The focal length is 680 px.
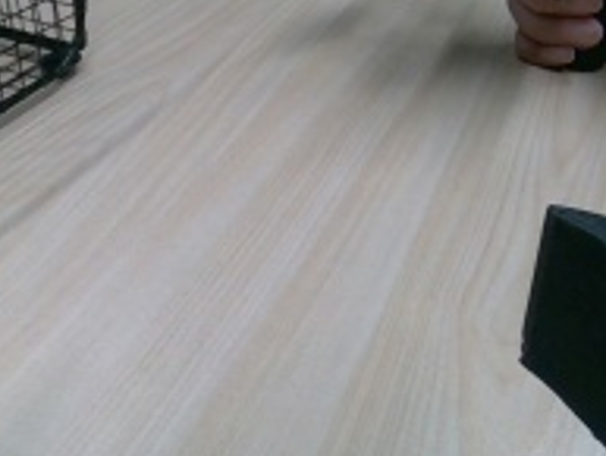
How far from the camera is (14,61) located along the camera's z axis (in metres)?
0.313

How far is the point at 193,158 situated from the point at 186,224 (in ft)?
0.135

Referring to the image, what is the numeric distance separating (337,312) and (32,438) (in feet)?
0.305

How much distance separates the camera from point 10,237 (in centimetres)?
21.8

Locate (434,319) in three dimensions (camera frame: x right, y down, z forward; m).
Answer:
(0.037, 0.026, 0.211)

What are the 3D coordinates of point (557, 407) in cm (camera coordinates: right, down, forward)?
(6.4, 4.5, 19.1)

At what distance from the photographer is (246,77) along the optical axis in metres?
0.325

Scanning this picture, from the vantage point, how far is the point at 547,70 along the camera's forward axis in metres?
0.353

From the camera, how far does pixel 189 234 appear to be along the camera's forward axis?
9.03 inches

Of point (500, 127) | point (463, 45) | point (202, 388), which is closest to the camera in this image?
point (202, 388)

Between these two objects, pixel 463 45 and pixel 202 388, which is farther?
pixel 463 45

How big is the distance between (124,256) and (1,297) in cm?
4.1

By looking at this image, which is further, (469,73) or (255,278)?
(469,73)

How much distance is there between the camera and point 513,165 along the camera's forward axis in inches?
11.10

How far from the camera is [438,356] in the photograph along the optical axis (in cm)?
19.9

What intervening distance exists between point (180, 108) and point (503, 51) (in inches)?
6.83

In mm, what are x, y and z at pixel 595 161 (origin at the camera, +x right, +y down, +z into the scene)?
(112, -26, 288)

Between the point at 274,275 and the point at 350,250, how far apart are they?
28 millimetres

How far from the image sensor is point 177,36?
0.357 meters

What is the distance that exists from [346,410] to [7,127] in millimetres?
186

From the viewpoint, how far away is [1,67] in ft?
1.011

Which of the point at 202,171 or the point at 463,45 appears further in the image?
the point at 463,45

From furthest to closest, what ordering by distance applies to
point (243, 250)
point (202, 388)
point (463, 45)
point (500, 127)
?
point (463, 45) → point (500, 127) → point (243, 250) → point (202, 388)
